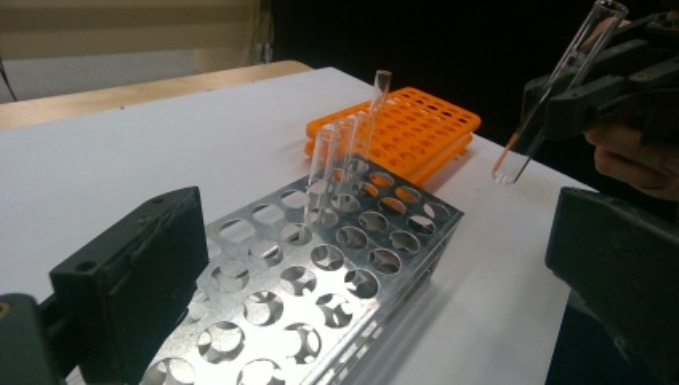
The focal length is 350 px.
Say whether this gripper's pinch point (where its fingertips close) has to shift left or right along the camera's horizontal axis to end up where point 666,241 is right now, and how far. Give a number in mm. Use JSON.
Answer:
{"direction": "right", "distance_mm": 49}

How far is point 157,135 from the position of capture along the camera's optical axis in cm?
38.7

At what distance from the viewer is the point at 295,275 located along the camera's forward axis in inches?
7.05

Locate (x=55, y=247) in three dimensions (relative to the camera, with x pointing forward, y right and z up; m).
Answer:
(0.247, -0.204, -0.040)

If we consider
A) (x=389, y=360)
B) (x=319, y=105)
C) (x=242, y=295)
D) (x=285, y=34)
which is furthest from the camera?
(x=285, y=34)

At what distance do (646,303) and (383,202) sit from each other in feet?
0.593

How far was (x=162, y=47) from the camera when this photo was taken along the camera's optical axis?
1609 mm

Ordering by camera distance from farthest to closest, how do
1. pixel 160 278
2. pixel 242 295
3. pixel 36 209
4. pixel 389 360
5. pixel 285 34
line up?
pixel 285 34, pixel 36 209, pixel 389 360, pixel 242 295, pixel 160 278

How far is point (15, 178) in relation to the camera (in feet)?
0.960

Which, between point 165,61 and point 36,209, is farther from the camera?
point 165,61

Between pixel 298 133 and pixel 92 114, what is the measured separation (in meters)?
0.237

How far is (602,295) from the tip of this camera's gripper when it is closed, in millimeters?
63

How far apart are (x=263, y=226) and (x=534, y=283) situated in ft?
0.840

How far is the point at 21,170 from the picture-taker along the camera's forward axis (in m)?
0.302

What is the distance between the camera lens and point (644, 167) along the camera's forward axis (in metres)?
0.234

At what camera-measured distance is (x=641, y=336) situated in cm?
6.6

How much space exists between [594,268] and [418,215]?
16.4 centimetres

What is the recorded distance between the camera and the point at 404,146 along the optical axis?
373 mm

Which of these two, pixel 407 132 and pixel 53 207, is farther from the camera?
pixel 407 132

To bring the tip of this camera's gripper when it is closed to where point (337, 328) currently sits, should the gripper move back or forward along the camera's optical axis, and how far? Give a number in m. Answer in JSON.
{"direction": "forward", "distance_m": 0.049}

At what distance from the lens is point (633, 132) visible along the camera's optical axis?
22.4 cm

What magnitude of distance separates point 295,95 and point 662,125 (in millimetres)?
448

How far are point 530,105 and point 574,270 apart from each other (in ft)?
0.430

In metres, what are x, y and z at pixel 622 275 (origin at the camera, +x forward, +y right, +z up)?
(0.070, 0.057, -0.017)

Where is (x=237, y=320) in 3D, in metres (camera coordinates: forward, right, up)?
(0.154, -0.045, -0.056)

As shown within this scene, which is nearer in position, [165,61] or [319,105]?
[319,105]

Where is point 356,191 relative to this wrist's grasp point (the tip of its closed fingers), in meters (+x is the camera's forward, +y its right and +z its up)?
(0.136, 0.002, 0.003)
